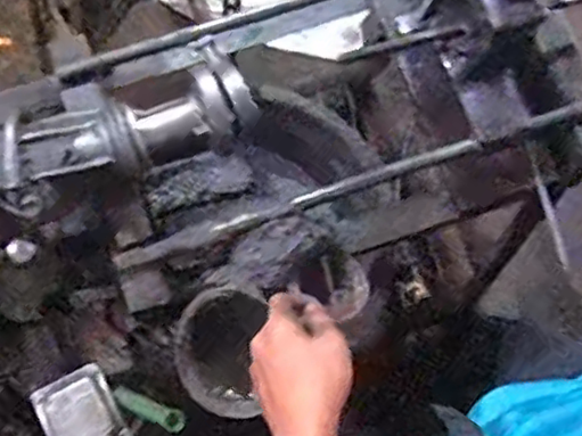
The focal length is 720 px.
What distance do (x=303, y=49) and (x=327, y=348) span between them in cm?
104.0

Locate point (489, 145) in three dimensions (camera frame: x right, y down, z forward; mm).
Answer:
(192, -70, 721)

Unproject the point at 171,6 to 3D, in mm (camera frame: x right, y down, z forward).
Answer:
(-247, -437, 1478)

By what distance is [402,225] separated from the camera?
0.834 metres

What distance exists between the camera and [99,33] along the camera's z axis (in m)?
1.464

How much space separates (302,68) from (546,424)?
1.125m

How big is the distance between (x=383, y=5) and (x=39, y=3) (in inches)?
34.62

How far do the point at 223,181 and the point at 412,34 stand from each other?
0.263 metres

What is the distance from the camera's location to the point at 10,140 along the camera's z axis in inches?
24.09

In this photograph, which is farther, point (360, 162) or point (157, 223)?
point (360, 162)

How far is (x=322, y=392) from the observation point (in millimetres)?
523

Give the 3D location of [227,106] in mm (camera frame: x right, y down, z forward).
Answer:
(-58, -101, 653)

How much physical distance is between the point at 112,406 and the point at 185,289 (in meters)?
0.139

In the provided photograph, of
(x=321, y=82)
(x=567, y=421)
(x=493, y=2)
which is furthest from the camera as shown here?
(x=321, y=82)

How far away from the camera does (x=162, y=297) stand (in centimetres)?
68.4

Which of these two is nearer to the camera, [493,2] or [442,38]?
[493,2]

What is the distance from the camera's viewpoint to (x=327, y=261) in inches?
29.47

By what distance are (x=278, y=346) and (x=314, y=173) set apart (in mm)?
777

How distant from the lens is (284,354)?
0.550m

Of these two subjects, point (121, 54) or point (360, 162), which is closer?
point (121, 54)

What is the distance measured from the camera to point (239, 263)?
696 millimetres

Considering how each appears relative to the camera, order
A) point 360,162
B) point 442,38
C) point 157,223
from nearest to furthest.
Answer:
1. point 442,38
2. point 157,223
3. point 360,162

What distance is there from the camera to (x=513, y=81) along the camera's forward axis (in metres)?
0.728
